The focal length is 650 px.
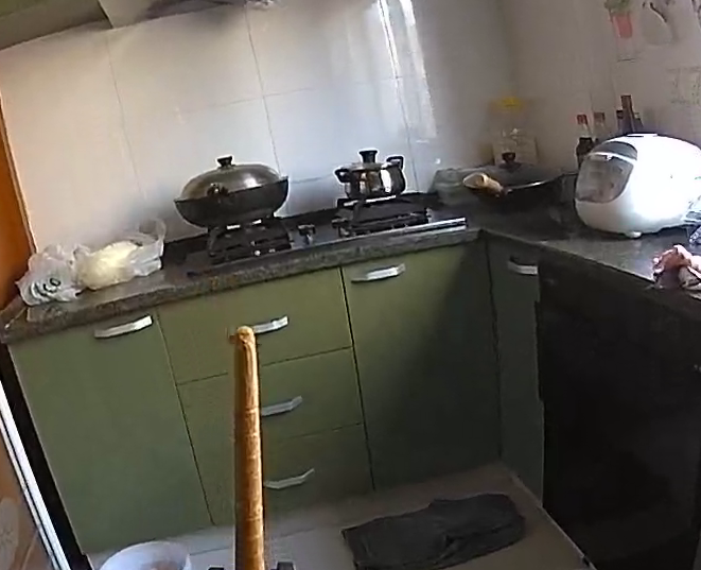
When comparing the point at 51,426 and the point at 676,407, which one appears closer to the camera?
the point at 676,407

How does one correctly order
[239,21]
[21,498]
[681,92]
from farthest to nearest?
1. [239,21]
2. [681,92]
3. [21,498]

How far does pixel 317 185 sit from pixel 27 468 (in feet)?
4.068

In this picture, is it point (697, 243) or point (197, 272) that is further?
point (197, 272)

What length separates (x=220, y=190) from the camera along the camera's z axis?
1690 mm

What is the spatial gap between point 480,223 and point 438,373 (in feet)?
1.362

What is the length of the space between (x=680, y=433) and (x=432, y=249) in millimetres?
824

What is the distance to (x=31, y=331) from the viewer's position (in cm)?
147.3

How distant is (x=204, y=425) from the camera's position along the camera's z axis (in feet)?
5.361

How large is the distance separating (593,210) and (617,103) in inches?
21.68

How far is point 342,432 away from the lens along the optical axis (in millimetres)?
1726

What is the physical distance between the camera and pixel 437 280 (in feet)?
5.537

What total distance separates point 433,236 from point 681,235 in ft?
2.055

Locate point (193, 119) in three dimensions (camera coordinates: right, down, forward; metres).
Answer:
(-0.475, -0.540, 2.002)

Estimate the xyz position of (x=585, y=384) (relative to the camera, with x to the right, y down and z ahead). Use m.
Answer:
(0.494, 0.185, 1.295)

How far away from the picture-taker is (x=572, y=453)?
141.2 cm

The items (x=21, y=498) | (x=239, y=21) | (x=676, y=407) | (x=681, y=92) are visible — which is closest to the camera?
(x=676, y=407)

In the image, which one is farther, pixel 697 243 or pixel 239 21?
pixel 239 21

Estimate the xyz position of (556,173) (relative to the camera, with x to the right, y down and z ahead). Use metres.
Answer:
(0.606, -0.345, 1.853)

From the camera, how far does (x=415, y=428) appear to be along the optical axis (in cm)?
177.6

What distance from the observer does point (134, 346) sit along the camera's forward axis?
1545 mm

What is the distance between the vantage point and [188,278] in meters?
1.595

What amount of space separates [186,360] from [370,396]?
1.620 ft
